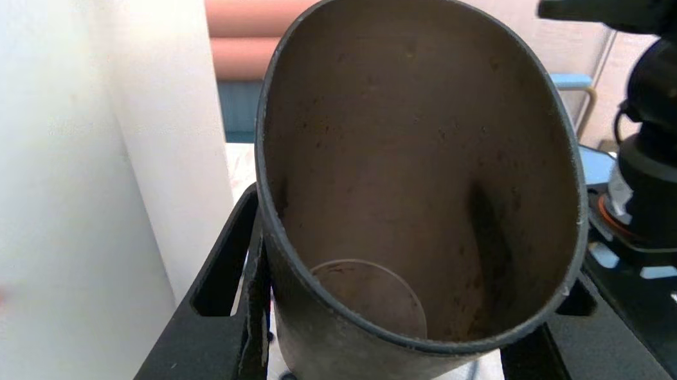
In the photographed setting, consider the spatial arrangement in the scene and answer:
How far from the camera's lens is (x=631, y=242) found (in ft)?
1.149

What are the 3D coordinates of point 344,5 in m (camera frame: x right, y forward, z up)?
(0.002, 0.097, 0.043)

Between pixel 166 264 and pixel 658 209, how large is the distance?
1.244 ft

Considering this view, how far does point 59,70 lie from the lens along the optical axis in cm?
8.9

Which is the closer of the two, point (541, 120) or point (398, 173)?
point (541, 120)

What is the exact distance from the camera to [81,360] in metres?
0.113

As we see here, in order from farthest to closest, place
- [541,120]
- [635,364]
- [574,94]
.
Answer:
[574,94] → [541,120] → [635,364]

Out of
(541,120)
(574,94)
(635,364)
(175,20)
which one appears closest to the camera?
(635,364)

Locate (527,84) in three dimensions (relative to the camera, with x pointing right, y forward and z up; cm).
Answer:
(4.5, 9.8, 2.5)

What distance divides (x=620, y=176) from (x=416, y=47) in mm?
335

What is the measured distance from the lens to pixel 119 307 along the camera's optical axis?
0.116 meters

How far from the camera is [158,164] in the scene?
0.118 metres

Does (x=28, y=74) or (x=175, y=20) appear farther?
(x=175, y=20)

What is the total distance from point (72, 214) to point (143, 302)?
37 mm

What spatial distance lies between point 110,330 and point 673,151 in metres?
0.391

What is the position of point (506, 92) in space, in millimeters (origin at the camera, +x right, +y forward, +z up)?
(42, 104, 25)

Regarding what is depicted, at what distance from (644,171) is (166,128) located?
1.201 ft

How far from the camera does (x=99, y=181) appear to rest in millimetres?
102

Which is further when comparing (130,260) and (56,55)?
(130,260)

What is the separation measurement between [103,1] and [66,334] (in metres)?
0.085

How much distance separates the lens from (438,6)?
4.06 inches

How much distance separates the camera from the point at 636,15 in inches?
10.50

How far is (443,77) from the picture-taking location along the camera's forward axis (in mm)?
115
